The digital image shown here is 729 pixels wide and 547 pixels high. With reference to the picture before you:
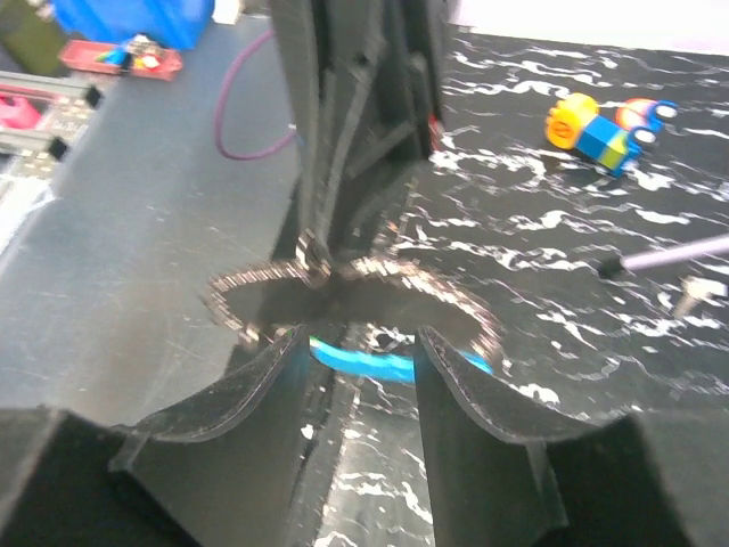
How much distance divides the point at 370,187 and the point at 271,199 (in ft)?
1.36

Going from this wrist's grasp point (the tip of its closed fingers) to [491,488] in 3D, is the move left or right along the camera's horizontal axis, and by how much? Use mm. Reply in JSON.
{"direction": "right", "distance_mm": 19}

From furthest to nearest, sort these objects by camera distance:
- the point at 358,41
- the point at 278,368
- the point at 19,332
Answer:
the point at 19,332 → the point at 358,41 → the point at 278,368

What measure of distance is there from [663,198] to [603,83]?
19.9 cm

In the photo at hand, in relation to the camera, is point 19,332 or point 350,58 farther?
point 19,332

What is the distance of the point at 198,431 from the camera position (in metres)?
0.07

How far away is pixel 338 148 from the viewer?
186mm

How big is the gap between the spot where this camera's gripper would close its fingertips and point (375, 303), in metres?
0.06

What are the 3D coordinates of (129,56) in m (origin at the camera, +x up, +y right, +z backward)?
(0.366, -0.389, -0.729)

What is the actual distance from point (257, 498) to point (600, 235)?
546mm

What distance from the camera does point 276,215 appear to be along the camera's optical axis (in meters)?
0.59

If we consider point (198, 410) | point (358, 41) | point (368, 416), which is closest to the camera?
point (198, 410)

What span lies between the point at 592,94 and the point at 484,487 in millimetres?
692

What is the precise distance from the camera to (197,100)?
27.53 inches

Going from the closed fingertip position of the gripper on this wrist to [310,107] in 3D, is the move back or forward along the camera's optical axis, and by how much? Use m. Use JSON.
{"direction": "forward", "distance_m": 0.042}

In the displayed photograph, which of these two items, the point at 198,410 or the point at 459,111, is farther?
the point at 459,111

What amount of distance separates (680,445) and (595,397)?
0.49 m

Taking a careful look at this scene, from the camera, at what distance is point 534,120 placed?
611mm

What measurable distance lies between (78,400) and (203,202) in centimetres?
28.8

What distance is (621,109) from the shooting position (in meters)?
0.55

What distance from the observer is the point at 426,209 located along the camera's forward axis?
570 mm

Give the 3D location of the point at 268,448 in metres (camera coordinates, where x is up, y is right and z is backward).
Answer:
(-0.035, -0.020, -0.091)

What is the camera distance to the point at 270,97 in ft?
2.24

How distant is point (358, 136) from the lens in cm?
18.9

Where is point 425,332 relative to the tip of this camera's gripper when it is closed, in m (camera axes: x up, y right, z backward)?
(0.003, 0.020, 0.010)

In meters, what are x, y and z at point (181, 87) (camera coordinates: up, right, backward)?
(0.308, -0.296, -0.716)

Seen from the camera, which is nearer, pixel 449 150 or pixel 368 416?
pixel 368 416
